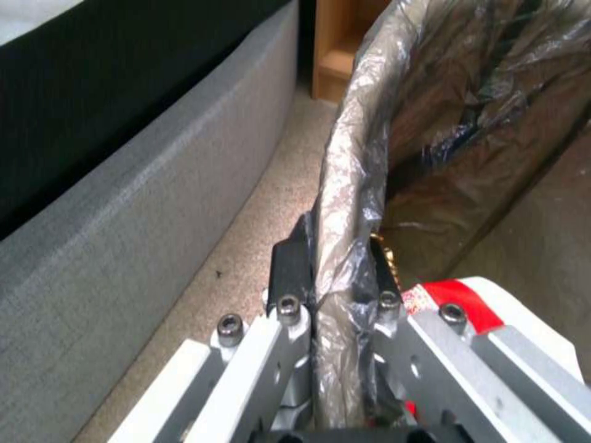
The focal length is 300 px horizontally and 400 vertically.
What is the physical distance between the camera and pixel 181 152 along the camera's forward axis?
1.316 ft

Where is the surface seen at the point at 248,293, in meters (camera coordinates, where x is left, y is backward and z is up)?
(0.077, -0.508, -0.087)

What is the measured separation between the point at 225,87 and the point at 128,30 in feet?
0.583

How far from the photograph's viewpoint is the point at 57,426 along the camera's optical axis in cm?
34.1

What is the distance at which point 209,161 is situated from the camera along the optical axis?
46.3cm

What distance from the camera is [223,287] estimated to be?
0.510 meters

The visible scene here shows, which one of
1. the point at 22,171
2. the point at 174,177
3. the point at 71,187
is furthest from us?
the point at 174,177

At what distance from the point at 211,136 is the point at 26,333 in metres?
0.276

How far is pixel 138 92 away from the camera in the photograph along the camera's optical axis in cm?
34.9

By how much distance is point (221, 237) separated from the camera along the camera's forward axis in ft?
1.823

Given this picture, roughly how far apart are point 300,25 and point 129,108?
54.6cm

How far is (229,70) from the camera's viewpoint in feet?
1.585

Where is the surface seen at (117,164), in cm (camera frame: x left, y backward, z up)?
(20.8, -35.1, 5.3)

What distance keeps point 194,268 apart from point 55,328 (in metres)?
0.217

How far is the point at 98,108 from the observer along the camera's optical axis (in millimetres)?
304

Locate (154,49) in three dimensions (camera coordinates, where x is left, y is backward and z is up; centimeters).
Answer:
(16.0, -34.3, 15.1)

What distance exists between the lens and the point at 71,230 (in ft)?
0.969

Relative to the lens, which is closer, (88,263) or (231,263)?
(88,263)

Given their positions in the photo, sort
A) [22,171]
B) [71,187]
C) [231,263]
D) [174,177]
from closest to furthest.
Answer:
[22,171] → [71,187] → [174,177] → [231,263]

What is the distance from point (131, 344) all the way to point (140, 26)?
306 millimetres

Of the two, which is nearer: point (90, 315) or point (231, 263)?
point (90, 315)

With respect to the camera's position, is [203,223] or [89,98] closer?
[89,98]

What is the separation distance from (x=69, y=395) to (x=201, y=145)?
0.282 metres
